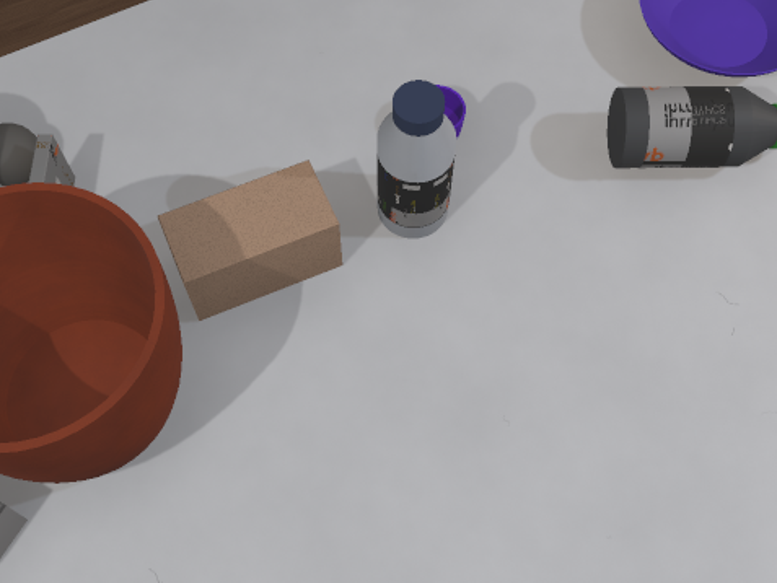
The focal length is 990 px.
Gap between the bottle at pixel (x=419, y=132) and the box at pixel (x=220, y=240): 3.7 cm
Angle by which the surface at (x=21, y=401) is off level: 0 degrees
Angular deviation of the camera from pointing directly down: 25 degrees
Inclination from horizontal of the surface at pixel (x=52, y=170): 88 degrees
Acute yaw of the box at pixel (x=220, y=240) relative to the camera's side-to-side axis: 24 degrees
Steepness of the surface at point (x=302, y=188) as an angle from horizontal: 0 degrees
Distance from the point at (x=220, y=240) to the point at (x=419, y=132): 13.7 cm
